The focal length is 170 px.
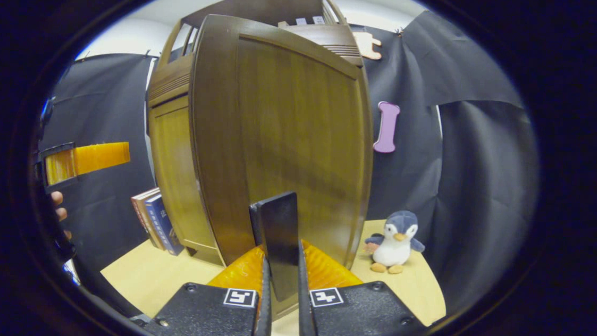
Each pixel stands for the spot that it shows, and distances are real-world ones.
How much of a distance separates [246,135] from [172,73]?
1.301ft

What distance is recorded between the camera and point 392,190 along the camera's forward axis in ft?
2.891

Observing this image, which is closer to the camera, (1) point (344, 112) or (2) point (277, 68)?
(2) point (277, 68)

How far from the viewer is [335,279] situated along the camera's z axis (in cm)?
7.8

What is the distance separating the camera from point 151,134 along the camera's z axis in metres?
0.319

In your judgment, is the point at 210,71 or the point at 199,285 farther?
the point at 210,71

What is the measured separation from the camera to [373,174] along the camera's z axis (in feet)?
2.922

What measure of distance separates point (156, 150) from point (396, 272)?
32.51 inches

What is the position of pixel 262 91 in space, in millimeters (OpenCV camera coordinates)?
(-30, -77, 134)

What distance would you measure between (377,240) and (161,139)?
71.2 centimetres

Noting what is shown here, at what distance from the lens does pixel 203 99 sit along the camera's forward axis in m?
0.096

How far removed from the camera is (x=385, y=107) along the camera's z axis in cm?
76.9

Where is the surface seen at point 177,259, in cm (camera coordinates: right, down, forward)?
(-45.9, 39.9, 44.3)

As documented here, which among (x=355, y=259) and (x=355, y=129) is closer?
(x=355, y=129)

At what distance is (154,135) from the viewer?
0.321 meters

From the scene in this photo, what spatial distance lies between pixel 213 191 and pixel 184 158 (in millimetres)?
298

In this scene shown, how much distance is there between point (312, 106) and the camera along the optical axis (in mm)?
182

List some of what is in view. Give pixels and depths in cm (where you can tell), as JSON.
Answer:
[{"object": "wooden floor", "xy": [154, 279]}, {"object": "plush penguin", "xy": [394, 242], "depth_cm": 39.1}, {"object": "books", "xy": [154, 221], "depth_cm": 40.2}]
